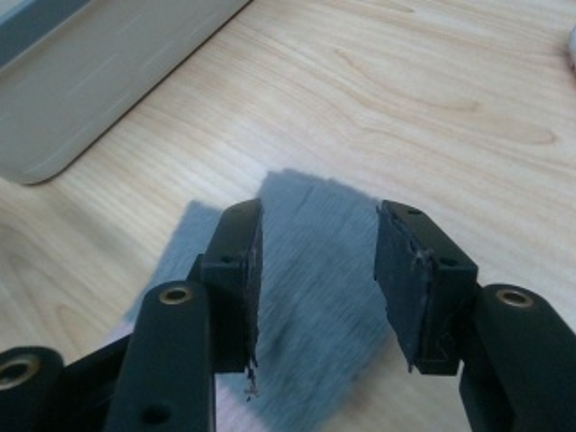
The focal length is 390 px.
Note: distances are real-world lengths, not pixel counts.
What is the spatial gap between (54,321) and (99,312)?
0.96 inches

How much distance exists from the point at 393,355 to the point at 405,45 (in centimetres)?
19.3

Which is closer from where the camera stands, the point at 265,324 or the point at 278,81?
the point at 265,324

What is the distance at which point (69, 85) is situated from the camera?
8.40 inches

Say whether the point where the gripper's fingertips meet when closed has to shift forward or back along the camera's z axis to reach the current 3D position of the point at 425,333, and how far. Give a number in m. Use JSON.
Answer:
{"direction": "back", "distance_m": 0.037}

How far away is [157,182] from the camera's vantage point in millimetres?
228

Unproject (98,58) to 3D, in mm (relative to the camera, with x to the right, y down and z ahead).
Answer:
(-108, -89, 218)

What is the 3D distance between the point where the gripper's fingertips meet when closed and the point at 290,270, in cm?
6.9

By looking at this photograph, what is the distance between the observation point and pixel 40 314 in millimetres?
199

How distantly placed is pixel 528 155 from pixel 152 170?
0.683 ft

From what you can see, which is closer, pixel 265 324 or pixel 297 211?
pixel 265 324

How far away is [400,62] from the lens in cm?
24.7

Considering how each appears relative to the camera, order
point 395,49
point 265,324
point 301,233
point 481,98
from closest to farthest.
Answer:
point 265,324 → point 301,233 → point 481,98 → point 395,49

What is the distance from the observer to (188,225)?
21.2 centimetres

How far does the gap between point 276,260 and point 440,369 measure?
0.367 ft

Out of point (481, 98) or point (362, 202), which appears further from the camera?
point (481, 98)

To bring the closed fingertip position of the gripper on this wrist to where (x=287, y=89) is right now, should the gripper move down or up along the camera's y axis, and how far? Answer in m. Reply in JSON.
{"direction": "up", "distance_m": 0.087}

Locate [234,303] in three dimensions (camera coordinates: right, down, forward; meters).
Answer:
(-0.010, 0.017, 0.074)

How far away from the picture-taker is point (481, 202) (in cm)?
19.4

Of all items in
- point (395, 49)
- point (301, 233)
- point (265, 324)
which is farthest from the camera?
point (395, 49)

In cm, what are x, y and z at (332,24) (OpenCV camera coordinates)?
(3.1, -13.5, 27.4)

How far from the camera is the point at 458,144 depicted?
0.212 metres

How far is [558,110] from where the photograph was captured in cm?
21.3

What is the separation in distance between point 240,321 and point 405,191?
0.150 metres

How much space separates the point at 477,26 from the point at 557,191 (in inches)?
5.01

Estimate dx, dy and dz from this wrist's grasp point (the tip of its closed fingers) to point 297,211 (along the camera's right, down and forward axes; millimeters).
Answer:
(-2, -9, 85)

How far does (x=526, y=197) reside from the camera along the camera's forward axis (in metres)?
0.192
